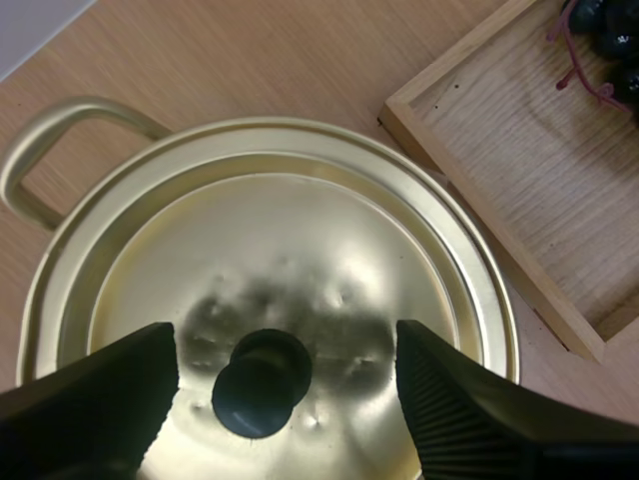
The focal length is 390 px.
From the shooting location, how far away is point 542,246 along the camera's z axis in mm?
196

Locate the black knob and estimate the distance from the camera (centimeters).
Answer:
(263, 382), 10.6 centimeters

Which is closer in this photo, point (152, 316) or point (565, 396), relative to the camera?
point (152, 316)

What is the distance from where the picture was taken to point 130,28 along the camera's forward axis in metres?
0.209

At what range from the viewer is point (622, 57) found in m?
0.183

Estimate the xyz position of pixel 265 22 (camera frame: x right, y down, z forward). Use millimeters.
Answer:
(-33, -117, 208)

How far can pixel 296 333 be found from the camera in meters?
0.132

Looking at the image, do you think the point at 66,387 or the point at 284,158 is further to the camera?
the point at 284,158

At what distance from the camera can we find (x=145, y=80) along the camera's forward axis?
0.686 feet

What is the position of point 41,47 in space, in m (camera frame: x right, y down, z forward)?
(-0.156, -0.105, 0.210)

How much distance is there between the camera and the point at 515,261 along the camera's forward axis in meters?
0.181

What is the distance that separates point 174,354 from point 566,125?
207mm

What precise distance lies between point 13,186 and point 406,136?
156mm

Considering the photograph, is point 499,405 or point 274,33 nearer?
point 499,405

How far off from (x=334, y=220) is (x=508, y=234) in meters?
0.093

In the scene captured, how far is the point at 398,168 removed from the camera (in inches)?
5.24

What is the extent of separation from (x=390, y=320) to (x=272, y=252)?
4.8 centimetres

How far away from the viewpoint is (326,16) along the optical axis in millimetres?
207
